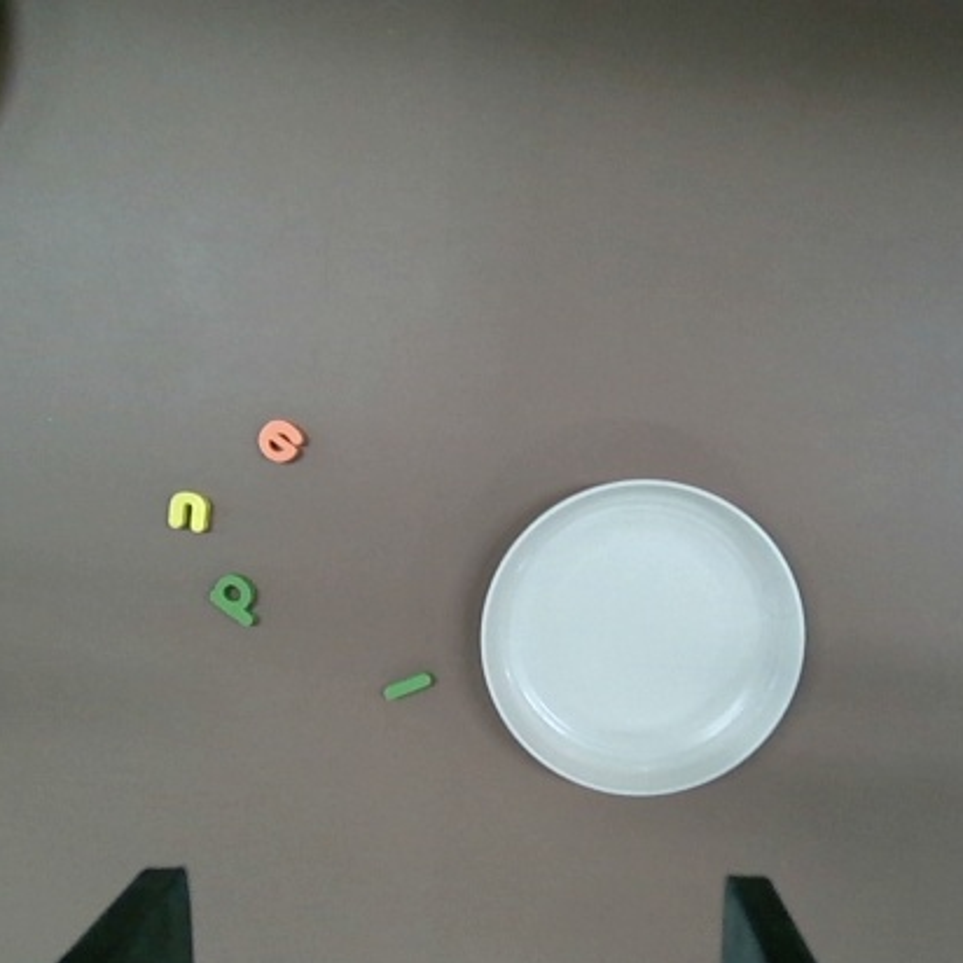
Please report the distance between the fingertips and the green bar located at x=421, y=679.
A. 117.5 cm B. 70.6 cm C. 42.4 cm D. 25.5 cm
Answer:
C.
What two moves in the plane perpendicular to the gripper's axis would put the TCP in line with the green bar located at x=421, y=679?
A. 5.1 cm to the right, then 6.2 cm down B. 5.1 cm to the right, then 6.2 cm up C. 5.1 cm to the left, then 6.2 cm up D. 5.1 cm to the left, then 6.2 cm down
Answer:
D.
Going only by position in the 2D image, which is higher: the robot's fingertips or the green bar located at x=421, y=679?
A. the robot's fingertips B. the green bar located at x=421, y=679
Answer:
B.
